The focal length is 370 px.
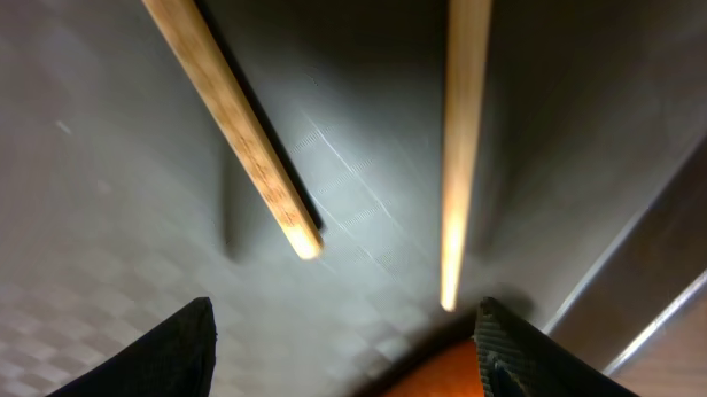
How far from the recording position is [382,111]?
8.3 centimetres

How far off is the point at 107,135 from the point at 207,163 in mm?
24

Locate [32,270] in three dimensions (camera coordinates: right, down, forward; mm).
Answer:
(-102, 23, 116)

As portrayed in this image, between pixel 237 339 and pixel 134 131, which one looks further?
pixel 237 339

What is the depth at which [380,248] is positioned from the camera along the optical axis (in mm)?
107

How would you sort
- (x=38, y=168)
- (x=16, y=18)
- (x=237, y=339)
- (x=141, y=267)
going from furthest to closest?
1. (x=237, y=339)
2. (x=141, y=267)
3. (x=38, y=168)
4. (x=16, y=18)

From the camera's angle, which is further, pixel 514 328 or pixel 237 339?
pixel 237 339

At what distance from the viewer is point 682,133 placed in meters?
0.083

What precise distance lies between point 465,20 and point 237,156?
5.8 centimetres

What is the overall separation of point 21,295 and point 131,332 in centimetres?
3.6

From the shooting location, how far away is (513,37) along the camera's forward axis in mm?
72

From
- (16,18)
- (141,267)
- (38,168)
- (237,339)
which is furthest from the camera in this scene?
(237,339)

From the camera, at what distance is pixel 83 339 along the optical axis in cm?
13.8

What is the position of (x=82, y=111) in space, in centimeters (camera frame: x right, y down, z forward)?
(-6.2, -2.0, 8.4)

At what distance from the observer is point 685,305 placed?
0.120 metres

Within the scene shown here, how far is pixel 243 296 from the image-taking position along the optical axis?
121 mm

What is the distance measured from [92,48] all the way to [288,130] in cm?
4.3

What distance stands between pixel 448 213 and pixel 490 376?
0.135 feet

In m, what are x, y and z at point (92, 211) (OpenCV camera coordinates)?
(-0.072, 0.004, 0.102)

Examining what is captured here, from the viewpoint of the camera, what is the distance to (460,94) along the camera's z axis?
0.251 feet

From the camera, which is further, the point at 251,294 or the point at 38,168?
the point at 251,294

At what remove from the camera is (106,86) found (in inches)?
3.14

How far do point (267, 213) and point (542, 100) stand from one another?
72 mm
